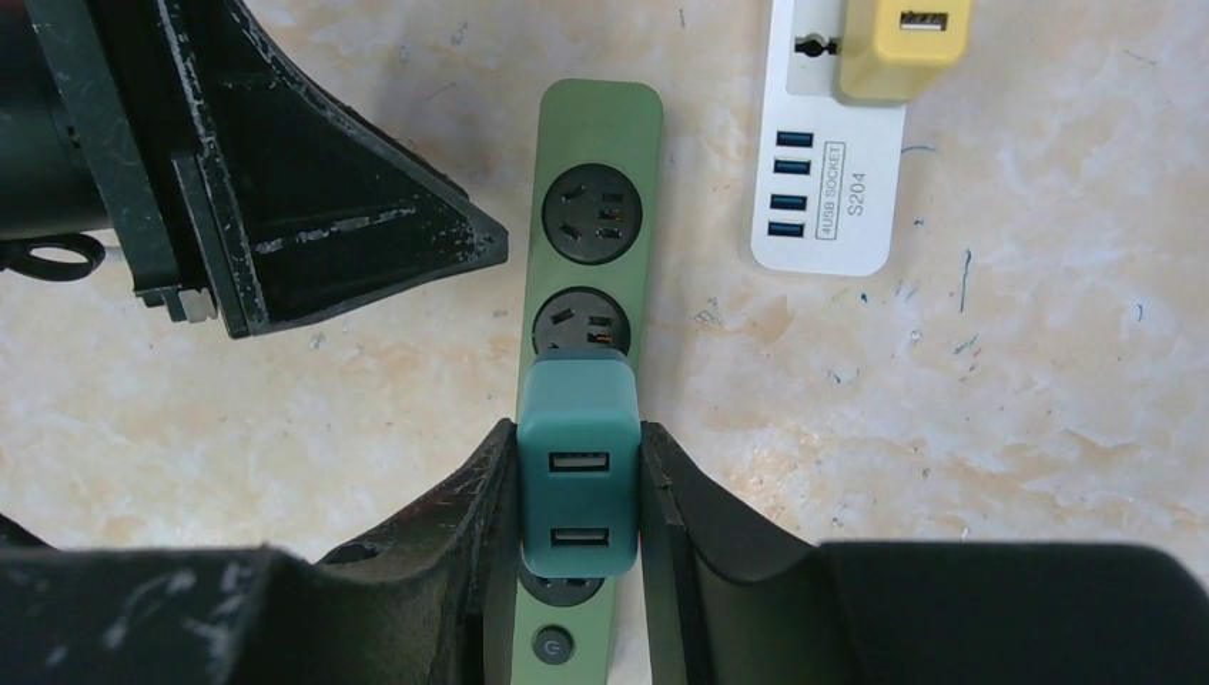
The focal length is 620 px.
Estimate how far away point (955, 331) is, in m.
0.244
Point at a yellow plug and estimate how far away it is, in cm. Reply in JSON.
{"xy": [904, 42], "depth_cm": 16.6}
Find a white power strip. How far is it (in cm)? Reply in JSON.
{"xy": [829, 141], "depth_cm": 21.3}
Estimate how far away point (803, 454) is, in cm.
25.6
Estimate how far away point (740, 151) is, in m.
0.246
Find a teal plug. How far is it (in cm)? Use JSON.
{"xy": [576, 421], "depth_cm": 12.5}
